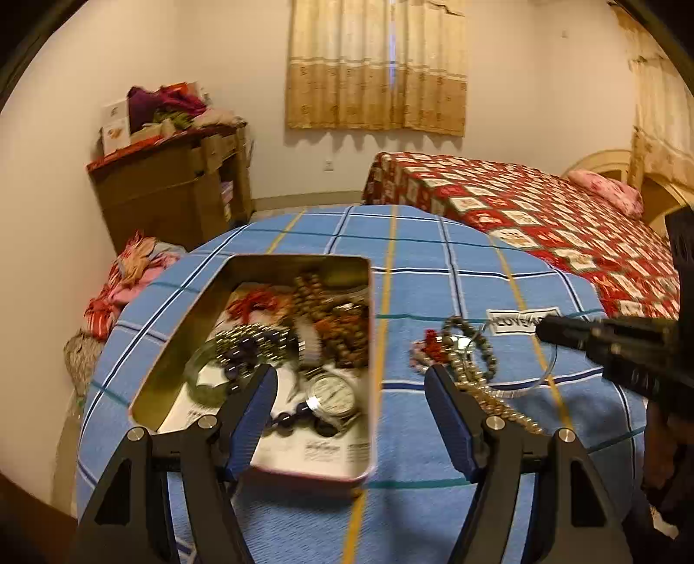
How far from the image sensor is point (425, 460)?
0.142 m

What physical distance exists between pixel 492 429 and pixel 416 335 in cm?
16.5

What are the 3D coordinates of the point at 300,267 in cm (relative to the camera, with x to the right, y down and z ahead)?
(-4.9, -3.2, 26.1)

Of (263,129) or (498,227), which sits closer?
(498,227)

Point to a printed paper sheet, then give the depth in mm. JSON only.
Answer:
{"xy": [321, 449], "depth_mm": 149}

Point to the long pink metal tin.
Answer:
[304,471]

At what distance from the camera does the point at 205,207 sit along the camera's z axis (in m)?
1.025

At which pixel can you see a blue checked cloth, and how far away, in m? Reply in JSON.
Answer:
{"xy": [434, 278], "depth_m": 0.293}

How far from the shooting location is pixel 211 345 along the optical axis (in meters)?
0.194

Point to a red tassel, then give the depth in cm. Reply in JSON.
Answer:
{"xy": [256, 302], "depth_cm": 25.3}

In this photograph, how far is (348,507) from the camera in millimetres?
119

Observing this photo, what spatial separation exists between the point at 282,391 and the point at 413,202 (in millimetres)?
820

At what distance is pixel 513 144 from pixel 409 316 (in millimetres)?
2721

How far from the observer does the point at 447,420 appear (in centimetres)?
8.3

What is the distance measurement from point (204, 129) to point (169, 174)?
0.240 m

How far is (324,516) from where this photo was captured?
0.113m

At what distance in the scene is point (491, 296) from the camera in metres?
0.266

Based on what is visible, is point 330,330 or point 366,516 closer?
point 366,516

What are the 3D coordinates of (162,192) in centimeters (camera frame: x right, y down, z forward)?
(-79.9, -45.3, 86.7)

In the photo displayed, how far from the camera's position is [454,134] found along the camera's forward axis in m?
1.844

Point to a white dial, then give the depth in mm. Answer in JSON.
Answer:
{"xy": [332, 395], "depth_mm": 167}

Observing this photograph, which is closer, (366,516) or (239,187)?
(366,516)
